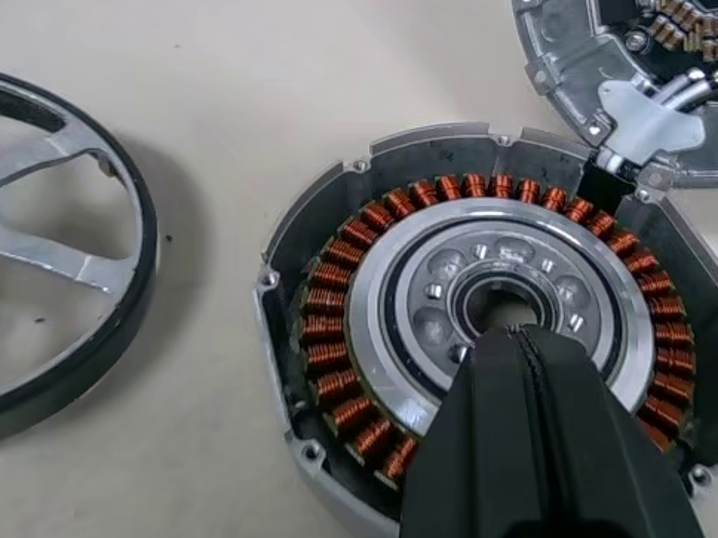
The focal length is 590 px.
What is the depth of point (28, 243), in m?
0.11
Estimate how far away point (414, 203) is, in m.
0.13
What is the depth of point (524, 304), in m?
0.12
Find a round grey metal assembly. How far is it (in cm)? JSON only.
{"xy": [422, 283], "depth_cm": 11.5}
